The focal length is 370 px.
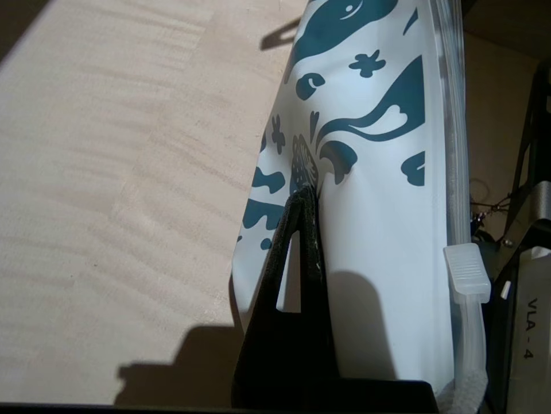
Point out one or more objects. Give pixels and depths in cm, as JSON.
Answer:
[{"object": "printed bag", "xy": [386, 172], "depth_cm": 9.3}, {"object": "zip slider", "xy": [467, 269], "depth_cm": 7.8}]

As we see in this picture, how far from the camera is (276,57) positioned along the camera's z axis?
0.710 feet

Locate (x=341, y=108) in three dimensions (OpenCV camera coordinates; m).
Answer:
(0.020, -0.029, 0.111)

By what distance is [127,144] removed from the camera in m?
0.183

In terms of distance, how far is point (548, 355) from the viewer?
0.338 metres

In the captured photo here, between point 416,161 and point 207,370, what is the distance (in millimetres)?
117

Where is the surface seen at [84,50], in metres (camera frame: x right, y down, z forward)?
(-0.100, -0.082, 0.198)

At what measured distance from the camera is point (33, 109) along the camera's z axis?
18.1 cm

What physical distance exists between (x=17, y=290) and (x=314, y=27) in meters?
0.156

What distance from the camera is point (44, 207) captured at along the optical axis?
0.166 meters

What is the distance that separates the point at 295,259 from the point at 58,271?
0.377 ft

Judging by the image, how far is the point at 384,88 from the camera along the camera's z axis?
0.368 feet

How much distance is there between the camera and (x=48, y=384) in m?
0.143

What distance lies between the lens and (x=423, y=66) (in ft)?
0.357

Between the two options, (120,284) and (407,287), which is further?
(120,284)

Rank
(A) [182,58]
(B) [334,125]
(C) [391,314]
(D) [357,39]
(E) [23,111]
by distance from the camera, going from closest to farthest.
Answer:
(C) [391,314], (B) [334,125], (D) [357,39], (E) [23,111], (A) [182,58]

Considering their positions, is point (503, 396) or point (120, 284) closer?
point (120, 284)

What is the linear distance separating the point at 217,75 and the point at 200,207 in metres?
0.077
